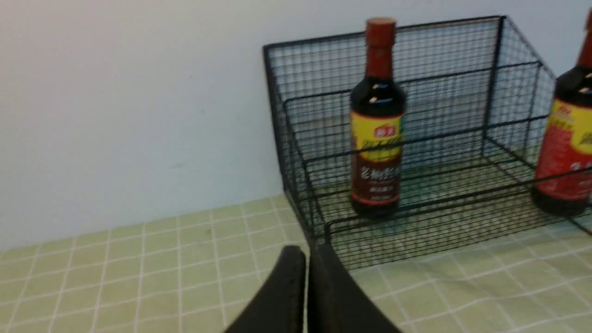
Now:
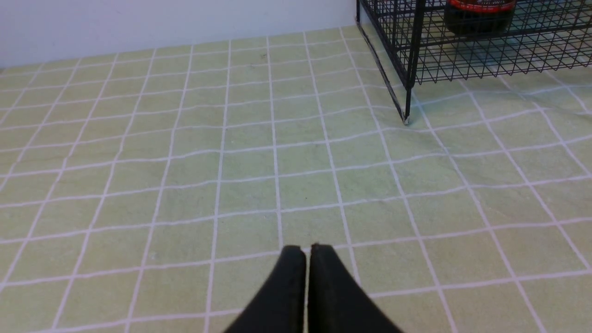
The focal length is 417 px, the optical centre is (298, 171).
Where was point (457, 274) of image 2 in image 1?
out of view
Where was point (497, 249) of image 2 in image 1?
out of view
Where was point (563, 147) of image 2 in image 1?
[449, 316]
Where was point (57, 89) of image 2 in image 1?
[20, 282]
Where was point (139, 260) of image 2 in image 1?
out of view
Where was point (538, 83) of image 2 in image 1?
[428, 251]
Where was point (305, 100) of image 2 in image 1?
[248, 279]
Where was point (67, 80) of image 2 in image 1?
[28, 271]
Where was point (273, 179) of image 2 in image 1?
out of view
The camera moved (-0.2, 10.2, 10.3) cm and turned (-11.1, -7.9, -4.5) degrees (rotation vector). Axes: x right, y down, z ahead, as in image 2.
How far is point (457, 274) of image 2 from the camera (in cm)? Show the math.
In image 1: out of view, so can't triangulate
Depth by eye ~ 26.4 cm
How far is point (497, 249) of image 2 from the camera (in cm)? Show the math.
In image 1: out of view, so can't triangulate
Depth by eye ~ 27.5 cm
